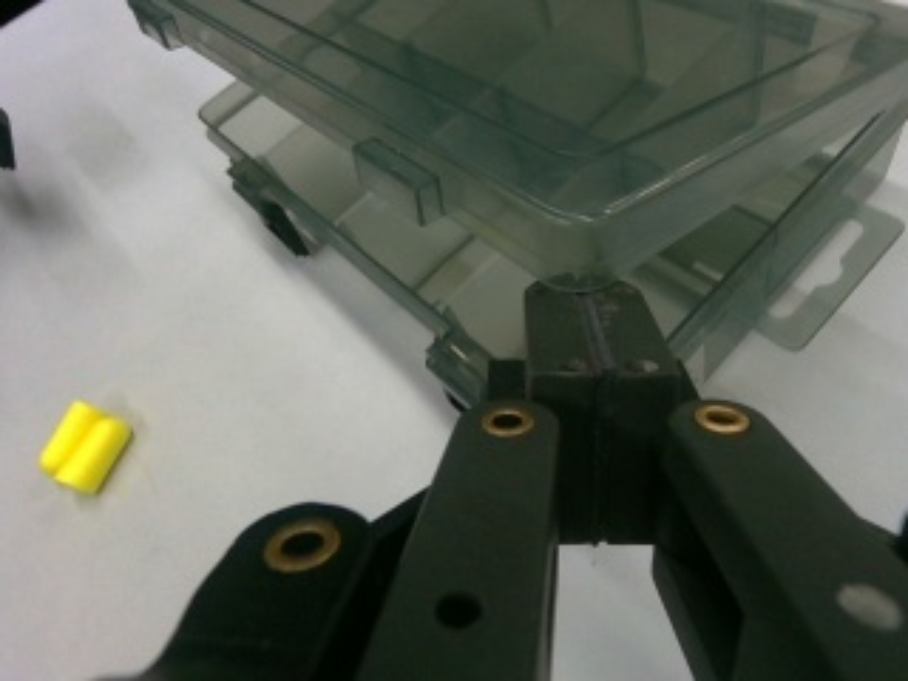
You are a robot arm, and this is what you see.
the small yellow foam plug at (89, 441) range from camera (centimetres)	19.7
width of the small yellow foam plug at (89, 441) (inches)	0.9
